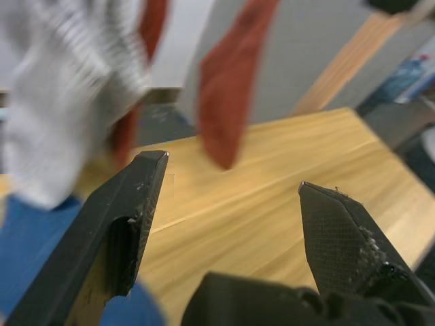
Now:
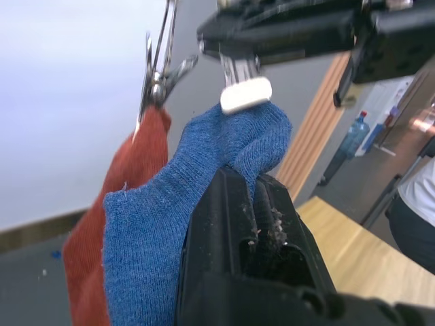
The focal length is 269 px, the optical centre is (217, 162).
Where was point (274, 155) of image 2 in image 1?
moved
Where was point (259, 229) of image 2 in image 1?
on the gripper
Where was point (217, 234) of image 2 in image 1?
on the gripper
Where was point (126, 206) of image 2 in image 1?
moved
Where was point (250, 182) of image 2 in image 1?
on the gripper
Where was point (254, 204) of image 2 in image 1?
on the gripper
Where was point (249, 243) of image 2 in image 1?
on the gripper
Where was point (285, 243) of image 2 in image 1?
on the gripper
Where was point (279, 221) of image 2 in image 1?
on the gripper
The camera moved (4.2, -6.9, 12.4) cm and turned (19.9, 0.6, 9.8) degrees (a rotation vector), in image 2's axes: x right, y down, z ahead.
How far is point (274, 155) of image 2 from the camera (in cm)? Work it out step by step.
Match in image 1: it moved, so can't triangulate
Estimated depth ~ 10.4 cm
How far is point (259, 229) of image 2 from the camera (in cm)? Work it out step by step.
Match in image 1: it moves with the camera, so can't triangulate
Estimated depth ~ 7.2 cm
